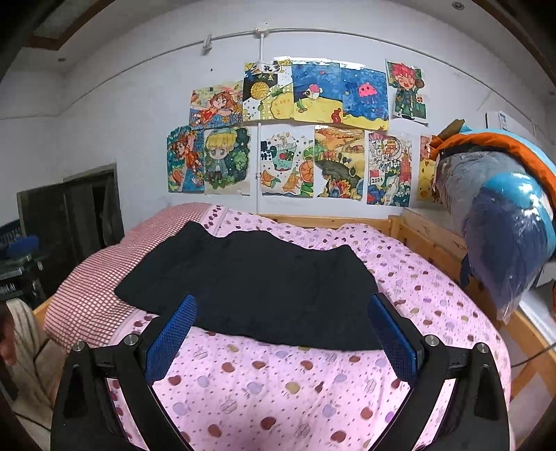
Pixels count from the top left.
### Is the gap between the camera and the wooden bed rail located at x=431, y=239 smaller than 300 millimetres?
no

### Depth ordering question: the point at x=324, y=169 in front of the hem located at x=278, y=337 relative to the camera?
no

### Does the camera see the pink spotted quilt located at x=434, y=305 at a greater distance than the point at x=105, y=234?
no

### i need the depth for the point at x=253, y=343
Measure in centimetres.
32.1 centimetres

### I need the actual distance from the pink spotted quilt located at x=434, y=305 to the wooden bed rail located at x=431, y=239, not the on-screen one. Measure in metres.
0.446 metres

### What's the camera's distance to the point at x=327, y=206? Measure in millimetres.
1058 millimetres

